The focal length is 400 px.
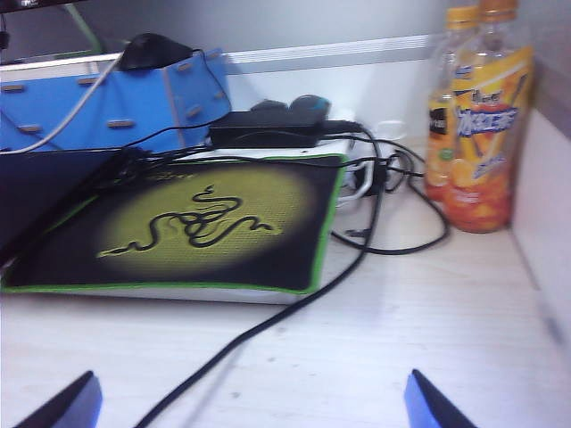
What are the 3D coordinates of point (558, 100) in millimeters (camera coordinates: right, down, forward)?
(212, -89, 323)

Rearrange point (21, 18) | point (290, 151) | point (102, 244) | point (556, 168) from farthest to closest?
1. point (21, 18)
2. point (290, 151)
3. point (102, 244)
4. point (556, 168)

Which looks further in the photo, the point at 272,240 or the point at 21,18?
the point at 21,18

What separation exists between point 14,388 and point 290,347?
222mm

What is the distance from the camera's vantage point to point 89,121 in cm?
58.1

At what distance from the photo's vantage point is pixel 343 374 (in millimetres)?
295

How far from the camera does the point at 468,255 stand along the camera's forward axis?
1.310ft

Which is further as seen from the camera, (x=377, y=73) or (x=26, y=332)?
(x=377, y=73)

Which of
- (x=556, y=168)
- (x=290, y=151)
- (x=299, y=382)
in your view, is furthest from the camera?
(x=290, y=151)

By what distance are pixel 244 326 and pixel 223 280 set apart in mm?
67

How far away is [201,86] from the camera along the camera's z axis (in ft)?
2.007

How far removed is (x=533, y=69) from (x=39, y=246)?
1.618ft

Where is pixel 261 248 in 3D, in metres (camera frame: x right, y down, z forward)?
(-0.024, 0.029, 0.334)

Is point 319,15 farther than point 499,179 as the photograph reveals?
Yes

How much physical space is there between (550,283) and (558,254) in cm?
3.0

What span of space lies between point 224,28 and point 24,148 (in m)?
0.374

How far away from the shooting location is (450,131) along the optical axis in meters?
0.439

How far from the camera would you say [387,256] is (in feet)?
1.356

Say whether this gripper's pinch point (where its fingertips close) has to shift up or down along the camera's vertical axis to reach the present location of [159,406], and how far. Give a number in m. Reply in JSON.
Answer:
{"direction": "down", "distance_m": 0.099}

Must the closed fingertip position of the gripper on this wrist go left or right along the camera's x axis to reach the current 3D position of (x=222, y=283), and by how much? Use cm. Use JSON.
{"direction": "left", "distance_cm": 4.2}

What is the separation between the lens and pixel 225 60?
0.697 m

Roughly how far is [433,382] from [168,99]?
0.454 metres

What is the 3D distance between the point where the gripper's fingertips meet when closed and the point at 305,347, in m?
0.237

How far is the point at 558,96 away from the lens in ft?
1.066

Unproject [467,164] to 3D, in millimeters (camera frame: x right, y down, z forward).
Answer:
(176, -48, 404)

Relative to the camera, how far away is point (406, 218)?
1.557ft

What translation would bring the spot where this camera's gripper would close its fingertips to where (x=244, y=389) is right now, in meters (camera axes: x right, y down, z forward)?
(-0.024, 0.091, 0.199)
